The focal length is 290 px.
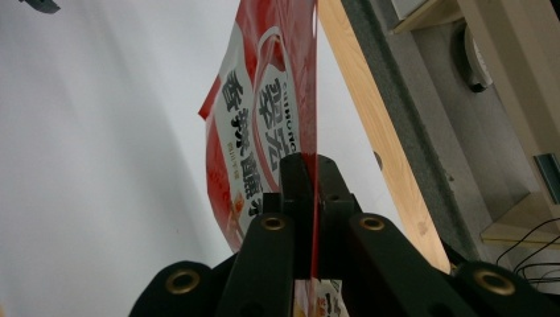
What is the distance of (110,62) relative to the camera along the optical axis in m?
0.347

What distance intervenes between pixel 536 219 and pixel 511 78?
71.2 cm

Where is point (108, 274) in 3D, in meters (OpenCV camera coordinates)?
(-0.181, 0.123, 0.302)

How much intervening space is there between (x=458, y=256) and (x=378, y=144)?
1.044 meters

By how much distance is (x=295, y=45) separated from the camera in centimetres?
9.6

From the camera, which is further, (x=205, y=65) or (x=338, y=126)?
(x=338, y=126)

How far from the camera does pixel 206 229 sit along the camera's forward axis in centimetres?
35.2

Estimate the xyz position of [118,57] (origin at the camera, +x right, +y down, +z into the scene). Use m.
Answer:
(-0.199, -0.124, 0.351)

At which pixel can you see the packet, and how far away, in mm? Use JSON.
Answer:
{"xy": [264, 112], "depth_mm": 145}

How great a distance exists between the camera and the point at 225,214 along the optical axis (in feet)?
0.648

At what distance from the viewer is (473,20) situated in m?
1.185

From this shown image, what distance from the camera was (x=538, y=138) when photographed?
1126 mm

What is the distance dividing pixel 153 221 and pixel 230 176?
0.621 feet

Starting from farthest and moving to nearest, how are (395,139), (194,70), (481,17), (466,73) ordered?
1. (466,73)
2. (481,17)
3. (395,139)
4. (194,70)

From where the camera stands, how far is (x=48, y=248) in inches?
11.23

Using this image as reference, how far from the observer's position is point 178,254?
0.333 metres

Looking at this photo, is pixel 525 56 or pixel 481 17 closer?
pixel 525 56

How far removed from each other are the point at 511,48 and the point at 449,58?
0.541 meters
